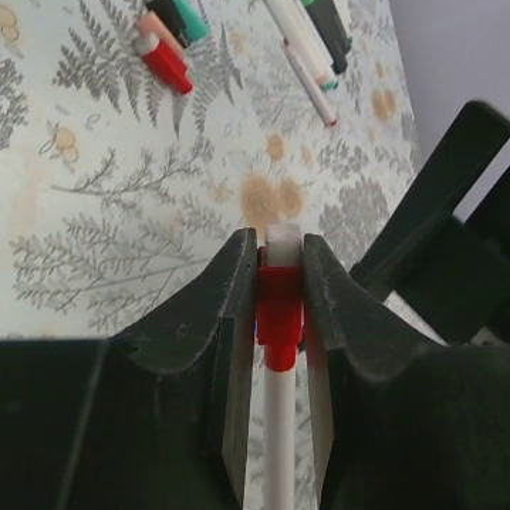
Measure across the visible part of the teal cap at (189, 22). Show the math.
Real span ≈ 2.6 cm
Opposite edges: (175, 3), (202, 38)
Span in the image = √((202 - 175)² + (38 - 3)²) = 44 px
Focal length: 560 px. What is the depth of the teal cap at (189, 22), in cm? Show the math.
Distance = focal length × real span / span in the image = 560 × 2.6 / 44 = 33.1 cm
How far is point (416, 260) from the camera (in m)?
0.238
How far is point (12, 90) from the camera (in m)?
0.243
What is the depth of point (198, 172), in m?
0.334
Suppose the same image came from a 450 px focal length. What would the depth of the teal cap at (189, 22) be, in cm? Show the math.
Distance = focal length × real span / span in the image = 450 × 2.6 / 44 = 26.6 cm
